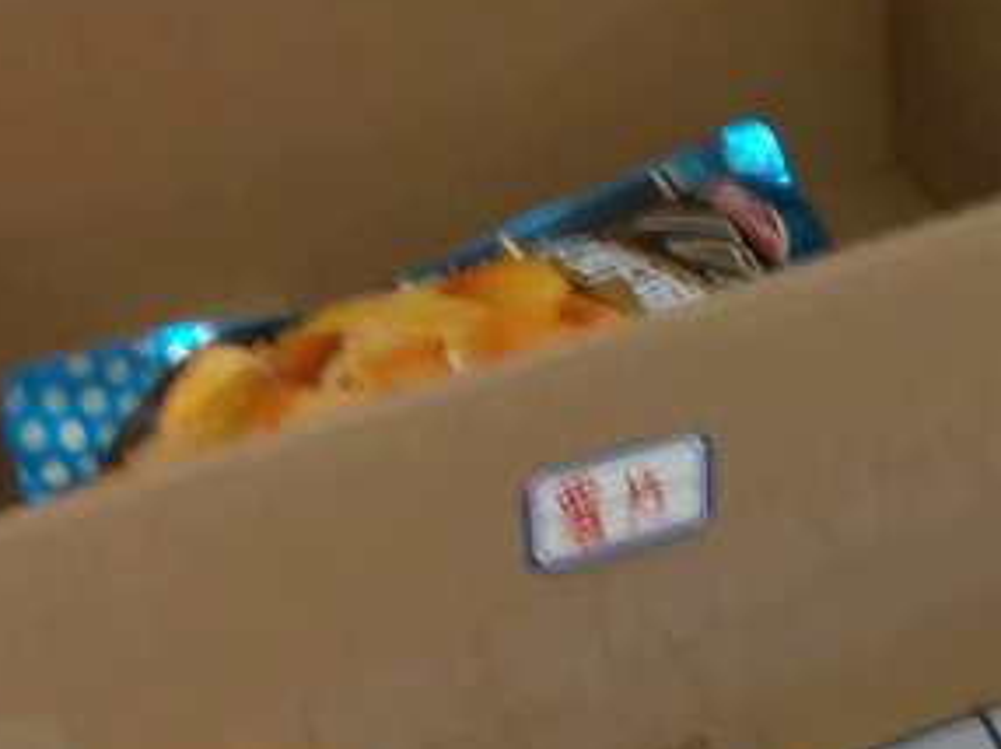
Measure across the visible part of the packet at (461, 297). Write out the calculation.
Real size ≈ 22.4 cm
Endpoints: (13, 453), (797, 182)
Size in the image = √((797 − 13)² + (453 − 182)²) = 830 px
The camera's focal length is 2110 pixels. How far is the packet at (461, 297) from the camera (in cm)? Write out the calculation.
Distance = focal length × real size ÷ size in the image = 2110 × 22.4 ÷ 830 = 56.9 cm
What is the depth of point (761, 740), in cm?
47.8
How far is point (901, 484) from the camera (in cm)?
44.6
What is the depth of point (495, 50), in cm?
59.6
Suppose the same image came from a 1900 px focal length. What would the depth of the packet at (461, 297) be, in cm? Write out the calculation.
Distance = focal length × real size ÷ size in the image = 1900 × 22.4 ÷ 830 = 51.3 cm
